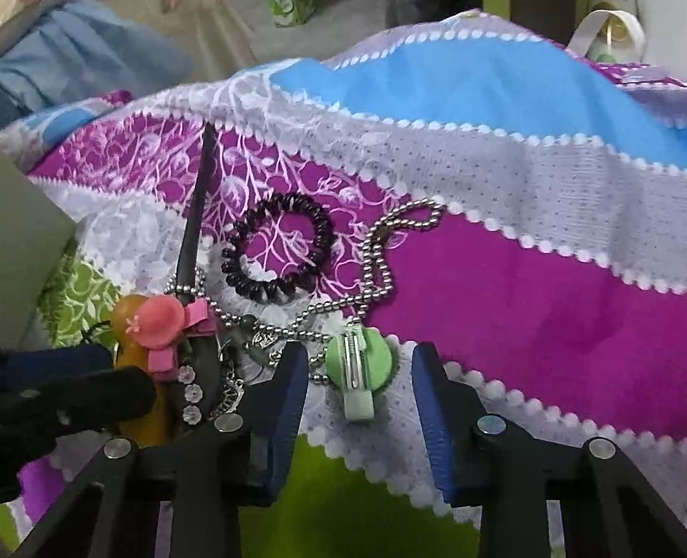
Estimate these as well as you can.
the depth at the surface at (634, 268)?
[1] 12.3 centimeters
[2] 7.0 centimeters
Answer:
1
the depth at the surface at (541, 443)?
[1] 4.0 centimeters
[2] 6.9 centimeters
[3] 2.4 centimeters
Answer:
2
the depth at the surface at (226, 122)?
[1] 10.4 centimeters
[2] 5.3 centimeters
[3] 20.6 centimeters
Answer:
3
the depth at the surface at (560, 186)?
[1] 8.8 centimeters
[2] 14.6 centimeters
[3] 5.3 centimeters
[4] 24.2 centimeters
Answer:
2
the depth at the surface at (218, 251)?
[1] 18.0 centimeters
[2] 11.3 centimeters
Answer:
1
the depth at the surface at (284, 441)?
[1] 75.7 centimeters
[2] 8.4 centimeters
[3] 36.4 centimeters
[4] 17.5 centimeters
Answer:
2
